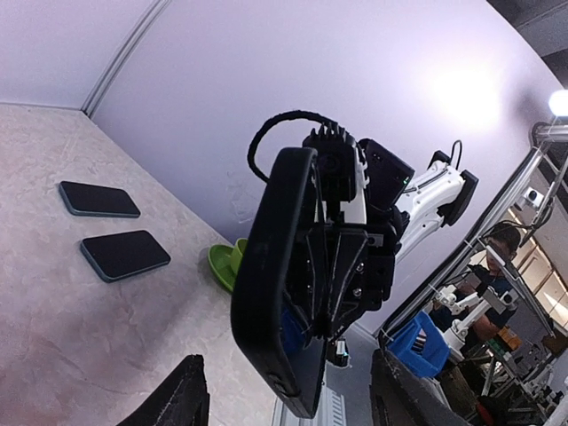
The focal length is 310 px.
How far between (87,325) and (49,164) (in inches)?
12.19

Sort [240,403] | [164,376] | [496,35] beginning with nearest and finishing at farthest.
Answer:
[164,376] → [240,403] → [496,35]

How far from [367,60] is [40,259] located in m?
0.735

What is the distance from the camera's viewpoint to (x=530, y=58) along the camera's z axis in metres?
0.605

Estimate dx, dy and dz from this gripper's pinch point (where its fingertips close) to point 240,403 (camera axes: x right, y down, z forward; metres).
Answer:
(-0.055, 0.174, 0.229)

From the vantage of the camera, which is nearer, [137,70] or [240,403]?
[240,403]

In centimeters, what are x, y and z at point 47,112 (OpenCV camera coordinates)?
(-52.2, -22.3, 52.7)

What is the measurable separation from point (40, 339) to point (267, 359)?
272 mm

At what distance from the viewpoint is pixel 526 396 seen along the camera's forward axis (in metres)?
2.076

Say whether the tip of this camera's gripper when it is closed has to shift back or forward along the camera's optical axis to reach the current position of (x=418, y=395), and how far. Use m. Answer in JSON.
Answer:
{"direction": "back", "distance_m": 0.031}

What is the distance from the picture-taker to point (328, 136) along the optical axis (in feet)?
0.628

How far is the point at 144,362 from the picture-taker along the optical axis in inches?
11.11

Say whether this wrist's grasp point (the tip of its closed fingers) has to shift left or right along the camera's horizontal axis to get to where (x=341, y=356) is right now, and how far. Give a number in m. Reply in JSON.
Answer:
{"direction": "right", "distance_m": 0.111}

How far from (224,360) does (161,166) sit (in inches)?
21.58

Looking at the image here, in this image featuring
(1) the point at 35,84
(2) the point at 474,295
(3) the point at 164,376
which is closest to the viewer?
(3) the point at 164,376

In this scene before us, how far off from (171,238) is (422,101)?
24.87 inches

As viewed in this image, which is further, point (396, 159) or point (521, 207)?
point (521, 207)

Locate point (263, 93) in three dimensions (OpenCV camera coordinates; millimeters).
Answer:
(-51, -282, 701)

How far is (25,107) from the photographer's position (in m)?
0.466

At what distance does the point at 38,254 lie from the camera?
0.279 meters

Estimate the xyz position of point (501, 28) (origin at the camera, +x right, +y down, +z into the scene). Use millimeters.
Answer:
(586, -499, 600)

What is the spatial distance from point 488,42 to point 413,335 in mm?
794

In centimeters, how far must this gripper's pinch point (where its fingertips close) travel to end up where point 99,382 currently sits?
23.8

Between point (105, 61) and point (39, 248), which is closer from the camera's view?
point (39, 248)

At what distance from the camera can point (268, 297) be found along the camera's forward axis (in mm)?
65

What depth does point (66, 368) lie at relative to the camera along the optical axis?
0.208 metres

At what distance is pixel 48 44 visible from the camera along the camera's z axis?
1.483 feet
